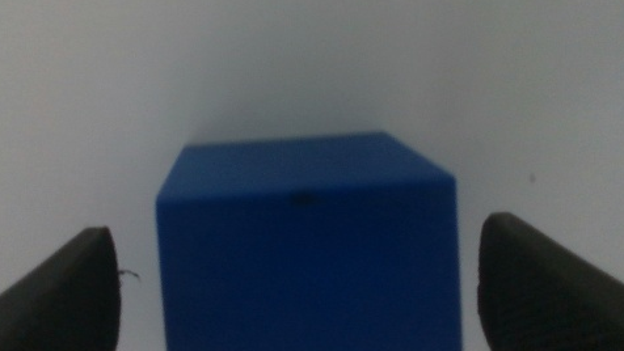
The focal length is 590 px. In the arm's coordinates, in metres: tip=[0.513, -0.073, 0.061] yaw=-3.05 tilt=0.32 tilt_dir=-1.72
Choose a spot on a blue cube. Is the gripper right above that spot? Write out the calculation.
Blue cube: pixel (308, 242)
Spot straight below the gripper: (309, 260)
Error right in the picture: about -0.001 m
Error up in the picture: about 0.007 m
Picture right, in the arm's axes = (cos(yaw), sin(yaw)) = (cos(-3.05), sin(-3.05)) = (-0.996, -0.091)
Picture up, in the arm's axes = (-sin(yaw), cos(yaw)) = (0.091, -0.996)
Move = error right * picture right + error up * picture up = -0.001 * (-0.996, -0.091) + 0.007 * (0.091, -0.996) = (0.002, -0.007) m
Target = tip + move = (0.513, -0.073) + (0.002, -0.007) = (0.515, -0.080) m
Length of the move = sqrt(0.002^2 + (-0.007)^2) = 0.007 m
Lined up (within 0.02 m)? 0.007 < 0.02, so yes
